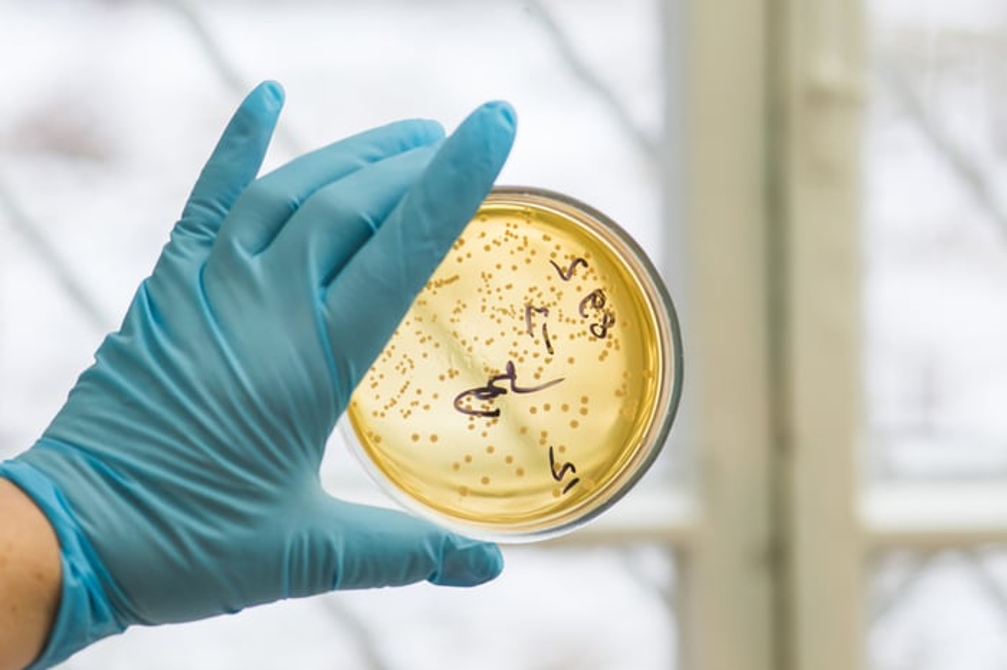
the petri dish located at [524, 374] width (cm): 9
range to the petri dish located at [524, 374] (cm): 49
